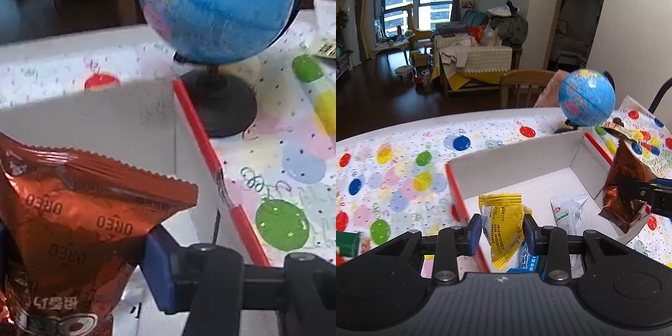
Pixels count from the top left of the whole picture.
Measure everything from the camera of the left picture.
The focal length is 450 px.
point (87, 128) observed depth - 34.3 cm.
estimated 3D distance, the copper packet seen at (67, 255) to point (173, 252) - 3.0 cm.
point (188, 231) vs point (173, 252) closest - Point (173, 252).
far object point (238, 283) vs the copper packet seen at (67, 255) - The copper packet seen at (67, 255).
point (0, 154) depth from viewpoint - 12.5 cm.
